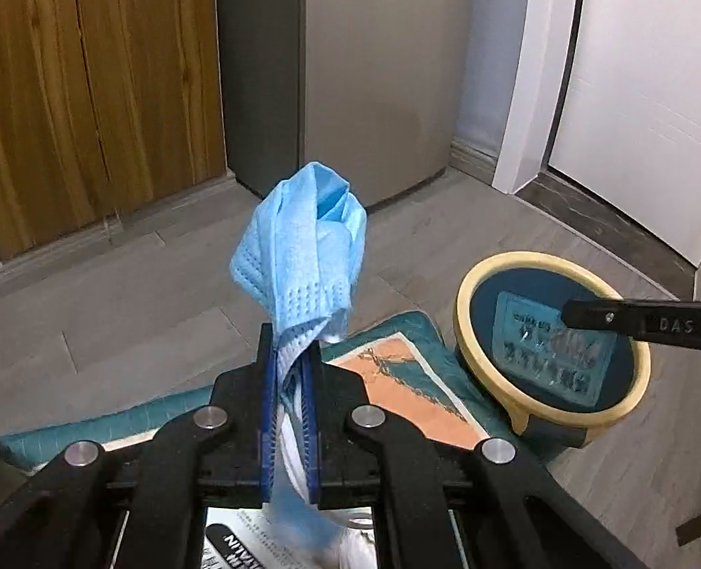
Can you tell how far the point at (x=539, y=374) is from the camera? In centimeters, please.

approximately 27.6 cm

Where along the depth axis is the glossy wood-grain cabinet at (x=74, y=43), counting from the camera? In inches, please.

approximately 20.5 in

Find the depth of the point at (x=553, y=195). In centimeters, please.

approximately 122.1 cm

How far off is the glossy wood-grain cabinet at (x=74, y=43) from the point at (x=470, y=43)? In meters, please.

approximately 1.015 m

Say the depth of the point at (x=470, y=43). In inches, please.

approximately 39.6 in

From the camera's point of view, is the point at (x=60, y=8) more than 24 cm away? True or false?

true

